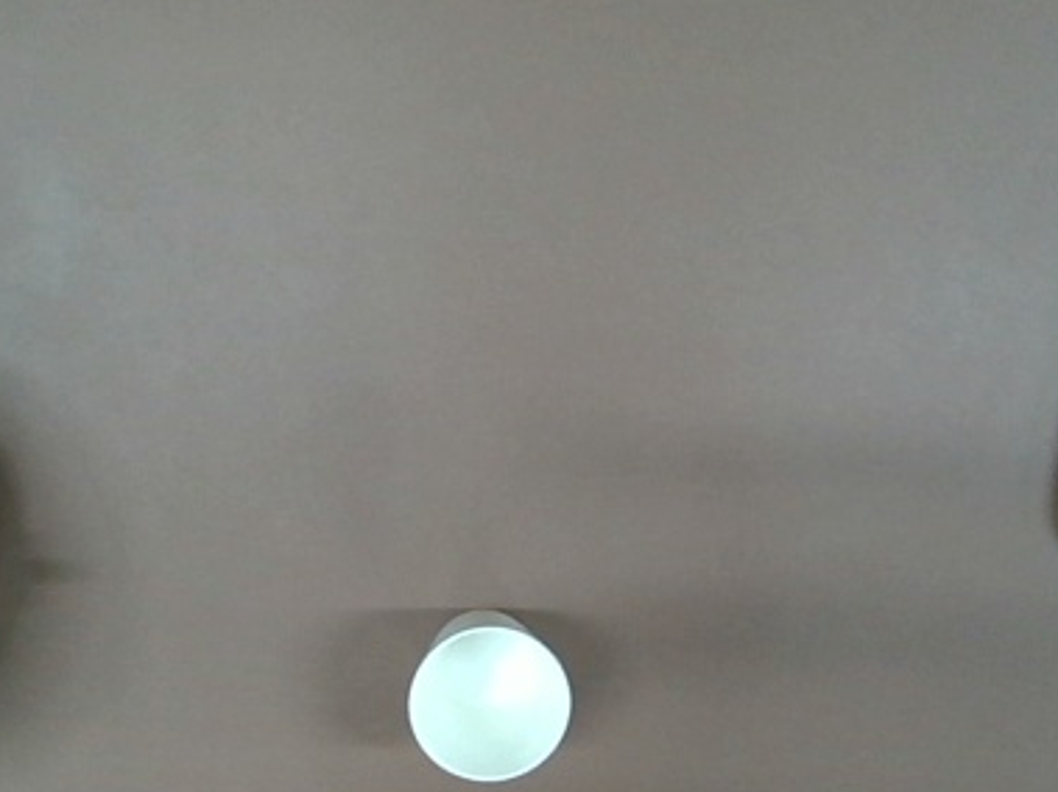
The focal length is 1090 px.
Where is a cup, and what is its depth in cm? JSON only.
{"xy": [489, 704], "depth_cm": 51.6}
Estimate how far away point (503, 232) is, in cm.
56.8
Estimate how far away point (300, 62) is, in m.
0.55
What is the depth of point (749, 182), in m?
0.57
